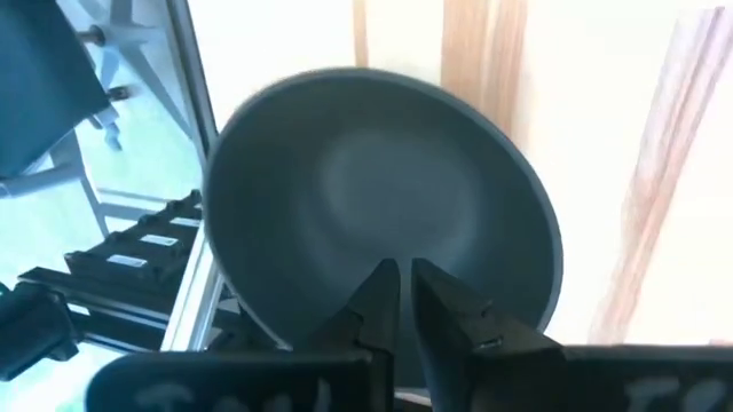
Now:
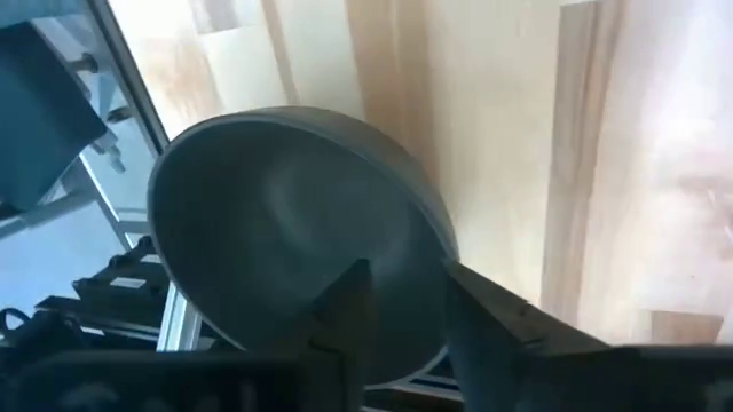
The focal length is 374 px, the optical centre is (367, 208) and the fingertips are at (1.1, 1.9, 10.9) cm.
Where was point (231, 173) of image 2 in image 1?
[295, 146]
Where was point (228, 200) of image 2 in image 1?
[283, 176]
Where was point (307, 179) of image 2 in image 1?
[369, 161]
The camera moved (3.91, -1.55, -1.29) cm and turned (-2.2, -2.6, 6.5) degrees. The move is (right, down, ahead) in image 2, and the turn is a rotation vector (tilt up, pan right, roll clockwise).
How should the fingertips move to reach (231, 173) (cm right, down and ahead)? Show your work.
In image 1: (295, 146)
Lens distortion: small
With the camera's turn undone = (295, 146) rotated by (2.2, 2.6, -6.5) degrees = (305, 139)
Disparity in x = 305 - 231 = 74 px
Pixels from centre = 305 - 367 = -62 px
Depth = (focal length × move right - pixels from centre × move ahead) / disparity = (374 × 3.91 - (-62) × (-1.29)) / 74 = (1462.34 - 79.98) / 74 = 1382.36 / 74 = 18.7 cm
Right of the camera = (x - centre x) × depth / focal length = (231 - 367) × 18.7 / 374 = -6.8 cm
Down from the camera = (y - centre y) × depth / focal length = (173 - 208) × 18.7 / 374 = -1.8 cm
From the fingertips = (right, down, depth) - fingertips = (-6.8, -1.8, 18.7) - (1.1, 1.9, 10.9) = (-7.9, -3.7, 7.8) cm
If I closed now, would that point be between the fingertips? no
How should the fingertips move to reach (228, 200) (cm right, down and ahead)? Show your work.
In image 1: (283, 176)
Lens distortion: small
With the camera's turn undone = (283, 176) rotated by (2.2, 2.6, -6.5) degrees = (297, 171)
Disparity in x = 297 - 228 = 69 px
Pixels from centre = 297 - 367 = -70 px
Depth = (focal length × move right - pixels from centre × move ahead) / disparity = (374 × 3.91 - (-70) × (-1.29)) / 69 = (1462.34 - 90.3) / 69 = 1372.04 / 69 = 19.9 cm
Right of the camera = (x - centre x) × depth / focal length = (228 - 367) × 19.9 / 374 = -7.4 cm
Down from the camera = (y - centre y) × depth / focal length = (200 - 208) × 19.9 / 374 = -0.4 cm
From the fingertips = (right, down, depth) - fingertips = (-7.4, -0.4, 19.9) - (1.1, 1.9, 10.9) = (-8.5, -2.3, 9.0) cm
If I closed now, would that point be between the fingertips? no
